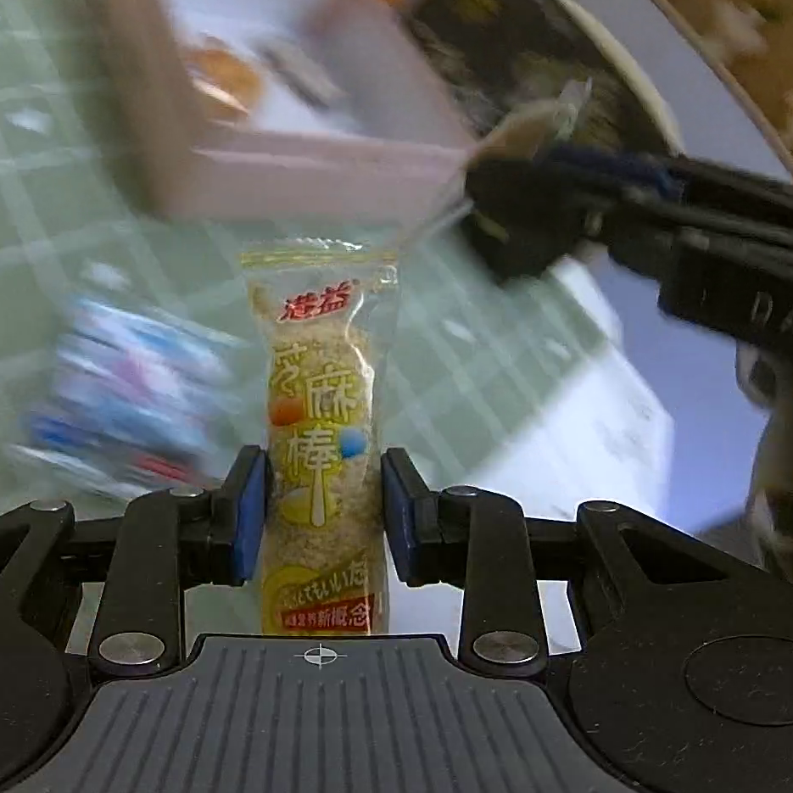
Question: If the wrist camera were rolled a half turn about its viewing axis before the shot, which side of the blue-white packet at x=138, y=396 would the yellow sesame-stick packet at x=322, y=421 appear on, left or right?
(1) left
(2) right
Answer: (1) left

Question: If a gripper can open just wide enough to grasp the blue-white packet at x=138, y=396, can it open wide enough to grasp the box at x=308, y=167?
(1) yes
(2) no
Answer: (2) no

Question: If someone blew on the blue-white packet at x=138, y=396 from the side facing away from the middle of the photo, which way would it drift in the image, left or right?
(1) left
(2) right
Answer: (2) right

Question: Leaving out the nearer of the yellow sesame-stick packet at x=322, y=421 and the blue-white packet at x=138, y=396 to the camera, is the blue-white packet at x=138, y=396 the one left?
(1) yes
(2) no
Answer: (1) yes

